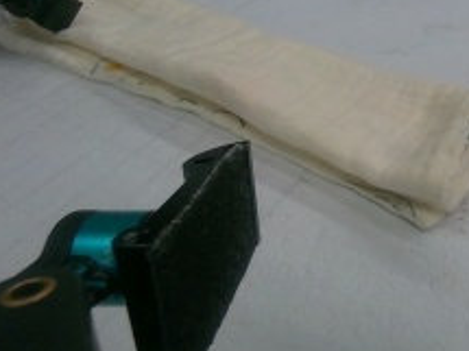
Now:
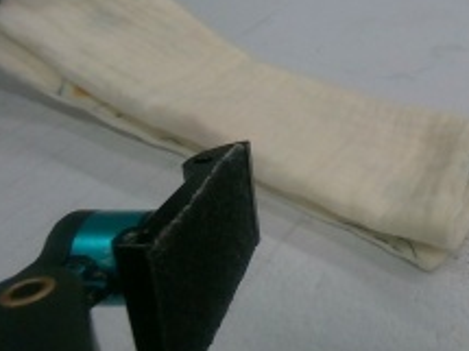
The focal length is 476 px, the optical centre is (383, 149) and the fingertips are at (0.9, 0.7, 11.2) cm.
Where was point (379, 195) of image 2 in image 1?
[380, 154]
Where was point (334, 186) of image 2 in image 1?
[339, 142]
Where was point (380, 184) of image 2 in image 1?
[383, 144]
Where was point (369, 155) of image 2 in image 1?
[374, 119]
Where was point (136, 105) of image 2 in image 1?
[159, 64]
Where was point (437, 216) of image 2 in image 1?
[434, 173]
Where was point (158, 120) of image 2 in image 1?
[178, 77]
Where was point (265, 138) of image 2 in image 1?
[277, 96]
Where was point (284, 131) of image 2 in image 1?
[296, 92]
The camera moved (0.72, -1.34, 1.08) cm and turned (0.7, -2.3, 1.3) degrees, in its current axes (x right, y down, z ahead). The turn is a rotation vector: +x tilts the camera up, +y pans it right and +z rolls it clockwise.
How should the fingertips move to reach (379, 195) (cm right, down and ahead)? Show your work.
In image 1: (380, 154)
Lens distortion: small
Without the rotation = (380, 154) rotated by (-0.7, 2.3, -1.3) degrees = (399, 160)
Shift in y = 160 - 195 = -35 px
Pixels from centre = 160 - 149 = 11 px
Depth = (focal length × move down - pixels from centre × move ahead) / shift = (476 × (-1.34) - 11 × 1.08) / (-35) = (-637.84 - 11.88) / (-35) = -649.72 / (-35) = 18.6 cm
Right of the camera = (x - centre x) × depth / focal length = (379 - 383) × 18.6 / 476 = -0.2 cm
Down from the camera = (y - centre y) × depth / focal length = (195 - 149) × 18.6 / 476 = 1.8 cm
From the fingertips = (right, down, depth) - fingertips = (-0.2, 1.8, 18.6) - (0.9, 0.7, 11.2) = (-1.1, 1.1, 7.4) cm
Would the fingertips close on that exact spot? no
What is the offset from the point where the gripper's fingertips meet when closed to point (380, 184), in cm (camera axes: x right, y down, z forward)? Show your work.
In image 1: (383, 144)
Lens distortion: small
Without the rotation = (383, 144) rotated by (-0.7, 2.3, -1.3) degrees = (402, 150)
Shift in y = 150 - 184 = -34 px
Pixels from centre = 150 - 149 = 1 px
Depth = (focal length × move down - pixels from centre × move ahead) / shift = (476 × (-1.34) - 1 × 1.08) / (-34) = (-637.84 - 1.08) / (-34) = -638.92 / (-34) = 18.8 cm
Right of the camera = (x - centre x) × depth / focal length = (380 - 383) × 18.8 / 476 = -0.1 cm
Down from the camera = (y - centre y) × depth / focal length = (184 - 149) × 18.8 / 476 = 1.4 cm
From the fingertips = (right, down, depth) - fingertips = (-0.1, 1.4, 18.8) - (0.9, 0.7, 11.2) = (-1.0, 0.7, 7.6) cm
Would the fingertips close on that exact spot? no
